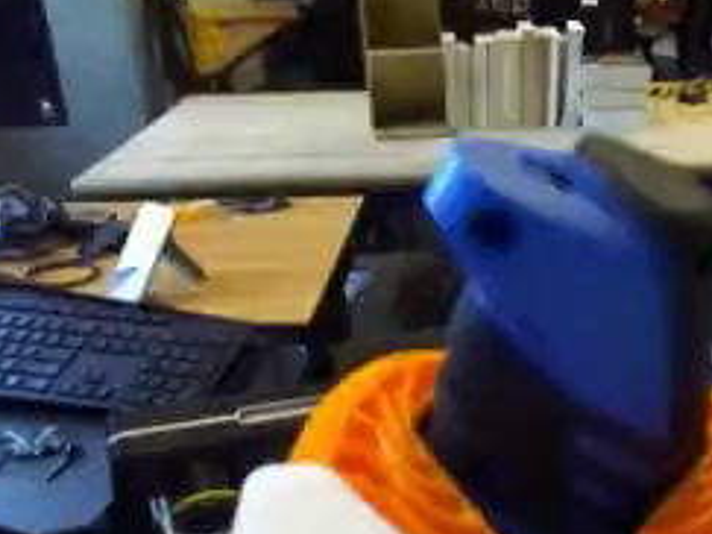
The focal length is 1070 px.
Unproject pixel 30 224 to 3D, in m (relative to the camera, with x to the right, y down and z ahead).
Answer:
(-0.439, -0.057, 1.581)

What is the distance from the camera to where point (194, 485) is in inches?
12.37

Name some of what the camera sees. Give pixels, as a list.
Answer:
- screwdriver (572,309)

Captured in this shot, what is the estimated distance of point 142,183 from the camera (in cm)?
175.5

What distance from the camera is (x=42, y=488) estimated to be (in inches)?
34.87

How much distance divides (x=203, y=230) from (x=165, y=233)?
0.568 ft

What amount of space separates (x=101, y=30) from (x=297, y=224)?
1435 millimetres

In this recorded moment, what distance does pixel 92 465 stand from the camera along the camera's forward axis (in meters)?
0.91

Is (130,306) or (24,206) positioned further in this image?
(24,206)

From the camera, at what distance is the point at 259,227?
61.76 inches

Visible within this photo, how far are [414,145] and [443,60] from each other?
182 millimetres

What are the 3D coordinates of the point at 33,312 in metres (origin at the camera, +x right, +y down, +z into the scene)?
(-0.301, 0.045, 1.088)

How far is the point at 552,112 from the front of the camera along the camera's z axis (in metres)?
1.93

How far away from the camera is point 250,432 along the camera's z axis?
31.9cm

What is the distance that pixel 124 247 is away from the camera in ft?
4.90

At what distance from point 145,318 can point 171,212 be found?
403 millimetres
